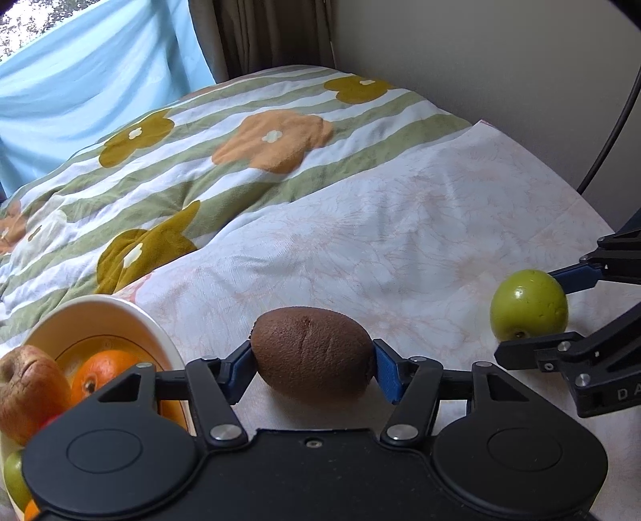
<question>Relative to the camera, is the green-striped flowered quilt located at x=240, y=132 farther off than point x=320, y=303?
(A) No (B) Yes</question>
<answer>(B)</answer>
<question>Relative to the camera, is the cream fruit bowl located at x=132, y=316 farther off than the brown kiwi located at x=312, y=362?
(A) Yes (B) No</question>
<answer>(A)</answer>
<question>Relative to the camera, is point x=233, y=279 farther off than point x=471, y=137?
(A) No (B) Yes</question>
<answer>(A)</answer>
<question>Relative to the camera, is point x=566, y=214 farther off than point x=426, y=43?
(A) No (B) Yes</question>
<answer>(A)</answer>
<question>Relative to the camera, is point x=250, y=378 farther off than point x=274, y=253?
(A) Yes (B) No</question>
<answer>(B)</answer>
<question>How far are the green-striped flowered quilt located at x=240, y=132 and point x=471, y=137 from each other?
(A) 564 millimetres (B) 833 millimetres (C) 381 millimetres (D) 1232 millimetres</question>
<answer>(A)</answer>
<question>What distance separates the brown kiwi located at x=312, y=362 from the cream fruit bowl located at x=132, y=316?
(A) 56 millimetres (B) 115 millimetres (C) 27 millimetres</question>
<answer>(B)</answer>
